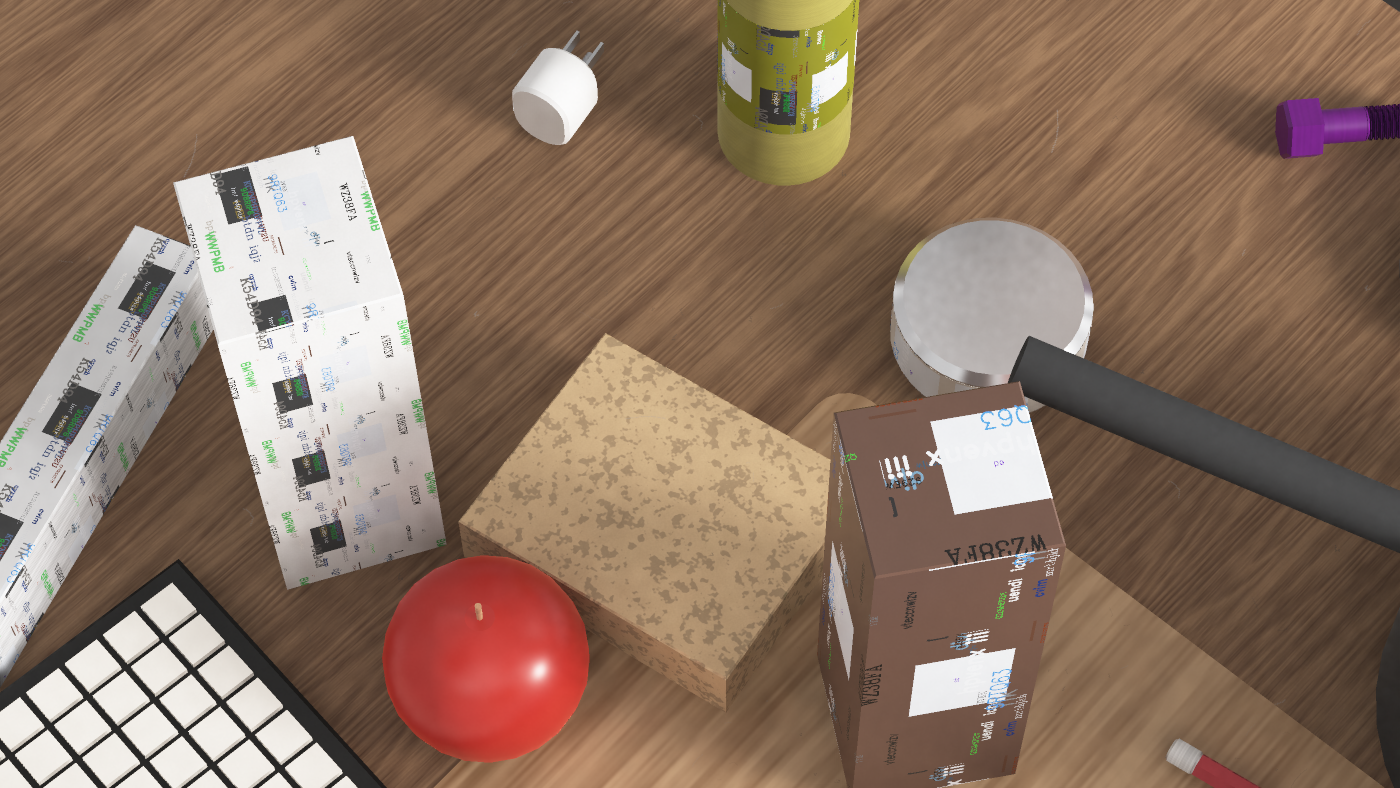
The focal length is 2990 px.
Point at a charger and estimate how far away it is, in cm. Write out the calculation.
Position in the image: (557, 93)
Edges: (533, 63), (592, 107)
Size in pixels = √((592 − 533)² + (107 − 63)²) = 74 px
True size ≈ 3.3 cm
Distance from the camera = focal length × true size ÷ size in pixels = 2990 × 3.3 ÷ 74 = 133.3 cm
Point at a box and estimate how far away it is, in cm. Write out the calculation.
Position in the image: (316, 358)
Edges: (230, 386), (410, 336)
Size in pixels = √((410 − 230)² + (386 − 336)²) = 187 px
True size ≈ 6.8 cm
Distance from the camera = focal length × true size ÷ size in pixels = 2990 × 6.8 ÷ 187 = 108.7 cm
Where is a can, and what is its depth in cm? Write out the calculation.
Position in the image: (985, 304)
Edges: (891, 317), (1089, 284)
Size in pixels = √((1089 − 891)² + (317 − 284)²) = 201 px
True size ≈ 8.6 cm
Distance from the camera = focal length × true size ÷ size in pixels = 2990 × 8.6 ÷ 201 = 127.9 cm
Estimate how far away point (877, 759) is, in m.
1.155
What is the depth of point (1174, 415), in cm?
112.4
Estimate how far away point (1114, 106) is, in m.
1.358
